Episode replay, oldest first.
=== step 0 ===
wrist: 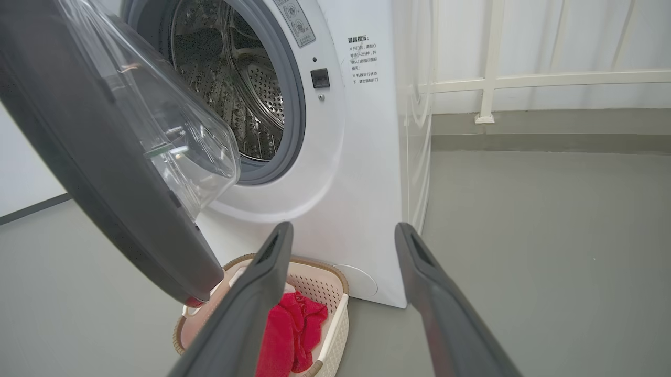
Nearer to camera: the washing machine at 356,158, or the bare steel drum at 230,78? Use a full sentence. In the comparison between the washing machine at 356,158 and the bare steel drum at 230,78, the closer to the camera is the washing machine.
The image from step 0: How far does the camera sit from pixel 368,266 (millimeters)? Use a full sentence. The distance from the camera to pixel 368,266 comes out to 537 mm.
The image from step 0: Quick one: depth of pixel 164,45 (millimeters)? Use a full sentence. The picture puts pixel 164,45 at a depth of 495 mm.
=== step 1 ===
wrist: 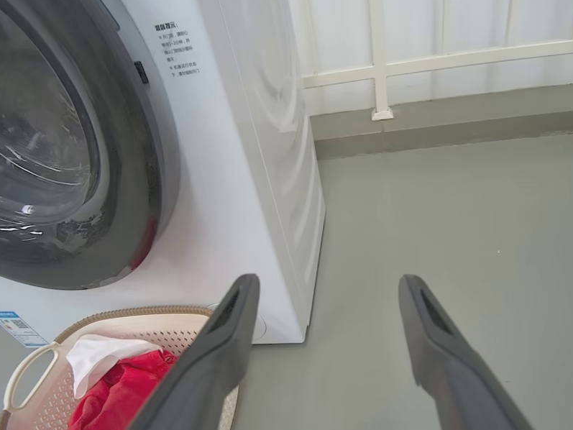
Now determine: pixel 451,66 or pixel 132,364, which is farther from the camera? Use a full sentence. Depth comparison of pixel 451,66 and pixel 132,364: the farther is pixel 451,66.
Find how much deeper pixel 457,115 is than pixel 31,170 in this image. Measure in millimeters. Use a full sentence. The range offset of pixel 457,115 beyond pixel 31,170 is 732 mm.
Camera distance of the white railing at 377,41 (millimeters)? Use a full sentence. The white railing at 377,41 sits 1284 mm from the camera.
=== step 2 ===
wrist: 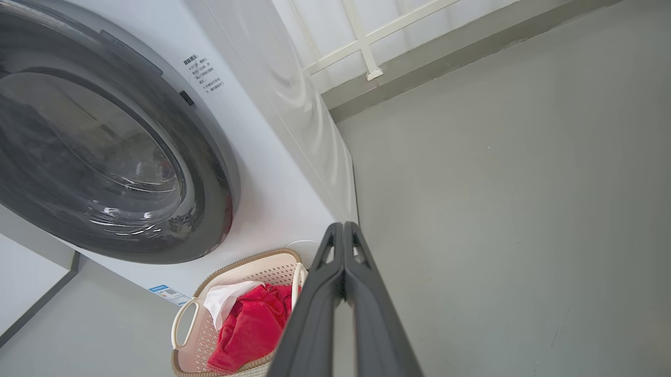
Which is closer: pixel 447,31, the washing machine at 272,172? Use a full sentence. When pixel 447,31 and the washing machine at 272,172 are compared by distance to the camera, the closer is the washing machine at 272,172.
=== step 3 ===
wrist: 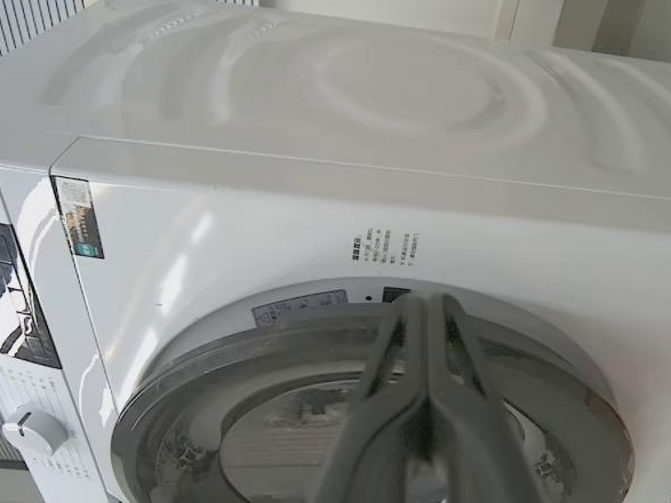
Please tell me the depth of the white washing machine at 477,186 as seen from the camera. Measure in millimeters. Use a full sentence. From the lens, the white washing machine at 477,186 is about 460 mm away.
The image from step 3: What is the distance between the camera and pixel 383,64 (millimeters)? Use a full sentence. Pixel 383,64 lies at roughly 687 mm from the camera.
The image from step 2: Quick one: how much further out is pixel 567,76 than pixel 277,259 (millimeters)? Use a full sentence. The additional distance from the camera to pixel 567,76, beyond pixel 277,259, is 177 mm.
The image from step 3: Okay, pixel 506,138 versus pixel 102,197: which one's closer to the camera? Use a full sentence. Between pixel 506,138 and pixel 102,197, the one more in the foreground is pixel 102,197.
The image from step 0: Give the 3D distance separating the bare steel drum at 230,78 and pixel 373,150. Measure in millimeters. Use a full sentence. Going straight from the bare steel drum at 230,78 to pixel 373,150 covers 691 mm.
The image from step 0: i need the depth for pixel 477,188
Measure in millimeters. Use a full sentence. From where the picture was taken, pixel 477,188 is about 952 mm away.
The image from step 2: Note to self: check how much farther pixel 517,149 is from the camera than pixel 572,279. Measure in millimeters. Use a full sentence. The range offset of pixel 517,149 beyond pixel 572,279 is 266 mm.
